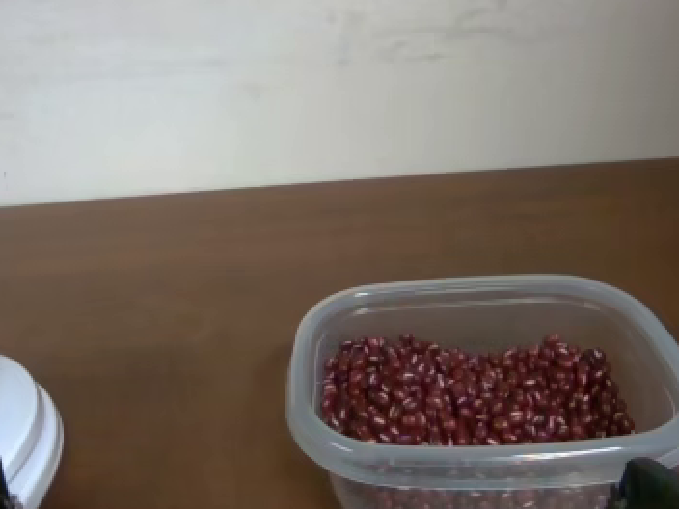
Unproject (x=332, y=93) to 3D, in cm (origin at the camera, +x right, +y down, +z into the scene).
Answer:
(-0.7, -15.0, 58.4)

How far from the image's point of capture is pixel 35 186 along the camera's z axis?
0.628 metres

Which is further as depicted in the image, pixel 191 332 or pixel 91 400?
pixel 191 332

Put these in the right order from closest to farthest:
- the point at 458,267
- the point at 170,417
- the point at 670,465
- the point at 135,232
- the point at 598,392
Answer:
the point at 670,465 → the point at 598,392 → the point at 170,417 → the point at 458,267 → the point at 135,232

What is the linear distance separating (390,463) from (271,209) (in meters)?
0.386

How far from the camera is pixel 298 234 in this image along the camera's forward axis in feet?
1.751

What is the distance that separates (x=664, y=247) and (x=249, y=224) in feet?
1.090

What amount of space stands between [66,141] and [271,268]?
10.82 inches

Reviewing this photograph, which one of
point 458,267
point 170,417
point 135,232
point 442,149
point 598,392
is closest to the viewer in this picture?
point 598,392

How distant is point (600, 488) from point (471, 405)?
5.9cm

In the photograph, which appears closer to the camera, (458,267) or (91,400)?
(91,400)

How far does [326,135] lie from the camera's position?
0.604m

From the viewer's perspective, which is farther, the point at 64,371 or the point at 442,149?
the point at 442,149

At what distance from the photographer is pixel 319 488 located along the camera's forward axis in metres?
0.302

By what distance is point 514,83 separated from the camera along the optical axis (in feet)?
1.906

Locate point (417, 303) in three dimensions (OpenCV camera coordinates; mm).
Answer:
(39, 25, 314)

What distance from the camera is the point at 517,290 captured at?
311 millimetres

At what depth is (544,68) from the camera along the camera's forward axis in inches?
22.61

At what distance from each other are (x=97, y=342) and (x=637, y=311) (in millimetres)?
329

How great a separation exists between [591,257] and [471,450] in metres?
0.291

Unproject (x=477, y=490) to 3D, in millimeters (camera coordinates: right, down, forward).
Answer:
(48, 83, 221)

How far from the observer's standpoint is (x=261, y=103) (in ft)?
1.933

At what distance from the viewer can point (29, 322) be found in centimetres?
44.5
